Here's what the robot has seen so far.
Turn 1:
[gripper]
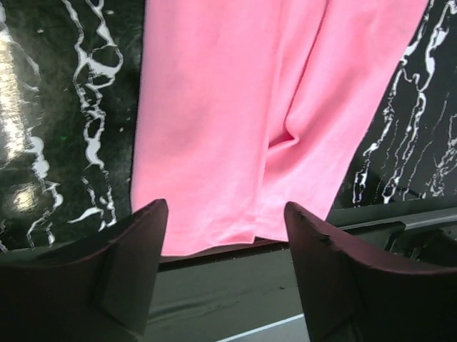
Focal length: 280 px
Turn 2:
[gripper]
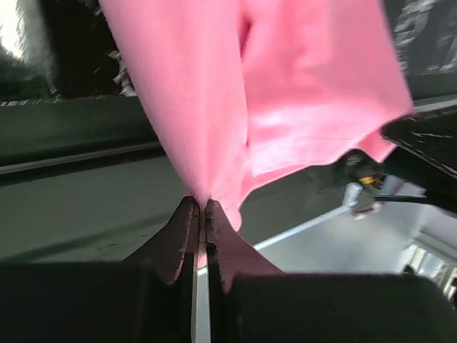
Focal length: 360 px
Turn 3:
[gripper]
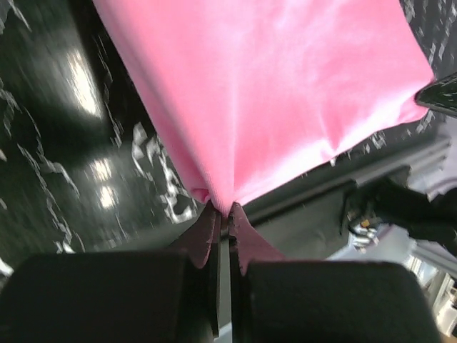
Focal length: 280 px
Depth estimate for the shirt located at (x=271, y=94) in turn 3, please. 176 millimeters.
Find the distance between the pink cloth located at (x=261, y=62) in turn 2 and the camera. 224 millimeters.
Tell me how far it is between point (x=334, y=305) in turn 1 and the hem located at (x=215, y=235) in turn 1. 164 millimeters.
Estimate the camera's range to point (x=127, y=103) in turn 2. 207 millimeters.
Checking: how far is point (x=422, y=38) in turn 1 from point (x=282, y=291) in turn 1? 320 millimeters.
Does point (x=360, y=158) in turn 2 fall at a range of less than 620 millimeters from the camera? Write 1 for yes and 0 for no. 1
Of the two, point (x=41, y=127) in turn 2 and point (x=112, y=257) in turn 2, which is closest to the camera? Point (x=41, y=127) in turn 2.
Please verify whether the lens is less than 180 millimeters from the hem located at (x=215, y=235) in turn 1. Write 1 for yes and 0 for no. 0
